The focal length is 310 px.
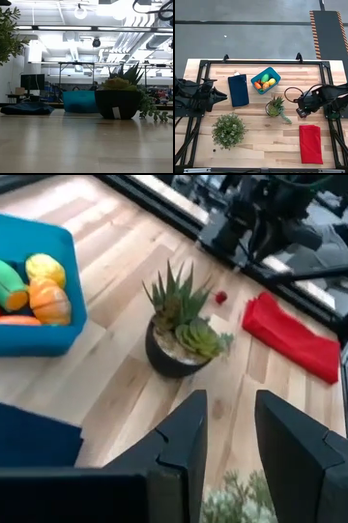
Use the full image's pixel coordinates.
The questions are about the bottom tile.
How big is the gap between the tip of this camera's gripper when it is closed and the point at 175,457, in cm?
5.1

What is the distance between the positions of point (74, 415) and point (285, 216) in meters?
0.394

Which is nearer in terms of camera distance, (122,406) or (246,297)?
(122,406)

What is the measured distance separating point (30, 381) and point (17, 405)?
0.033 meters

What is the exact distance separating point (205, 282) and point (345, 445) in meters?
0.615

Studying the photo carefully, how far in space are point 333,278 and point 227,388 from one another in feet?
1.435

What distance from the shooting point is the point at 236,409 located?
474mm

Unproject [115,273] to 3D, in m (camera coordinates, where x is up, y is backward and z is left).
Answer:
(0.131, -0.554, 0.099)

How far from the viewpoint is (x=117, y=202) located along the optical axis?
27.59 inches

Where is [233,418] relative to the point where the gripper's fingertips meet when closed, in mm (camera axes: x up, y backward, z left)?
(-83, -354, -68)

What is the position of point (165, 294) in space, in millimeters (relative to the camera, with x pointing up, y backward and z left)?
(76, -439, 10)

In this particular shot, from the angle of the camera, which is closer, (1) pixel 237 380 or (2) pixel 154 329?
(2) pixel 154 329

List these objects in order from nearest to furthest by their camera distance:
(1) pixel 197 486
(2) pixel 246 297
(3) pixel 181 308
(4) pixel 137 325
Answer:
(1) pixel 197 486, (3) pixel 181 308, (4) pixel 137 325, (2) pixel 246 297

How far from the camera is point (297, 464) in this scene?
68 millimetres

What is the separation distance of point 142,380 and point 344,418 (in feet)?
1.329

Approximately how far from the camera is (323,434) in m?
0.069

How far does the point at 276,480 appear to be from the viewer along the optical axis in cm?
8.2

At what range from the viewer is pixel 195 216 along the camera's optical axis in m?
0.821

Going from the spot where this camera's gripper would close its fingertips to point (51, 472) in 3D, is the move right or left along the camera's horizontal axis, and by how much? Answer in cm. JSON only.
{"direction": "left", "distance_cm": 3.6}

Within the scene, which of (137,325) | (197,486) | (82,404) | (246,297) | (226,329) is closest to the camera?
(197,486)

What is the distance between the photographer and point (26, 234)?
44.8 cm

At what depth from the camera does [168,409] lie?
1.394 feet

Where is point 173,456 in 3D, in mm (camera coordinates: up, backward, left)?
(-21, -62, 0)

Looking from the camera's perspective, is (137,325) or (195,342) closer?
(195,342)

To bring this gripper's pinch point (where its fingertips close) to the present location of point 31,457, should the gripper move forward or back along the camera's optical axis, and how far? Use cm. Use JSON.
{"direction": "forward", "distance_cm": 20.6}

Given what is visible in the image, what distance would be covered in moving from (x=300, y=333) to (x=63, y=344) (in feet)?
1.626

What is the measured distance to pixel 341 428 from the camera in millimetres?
548
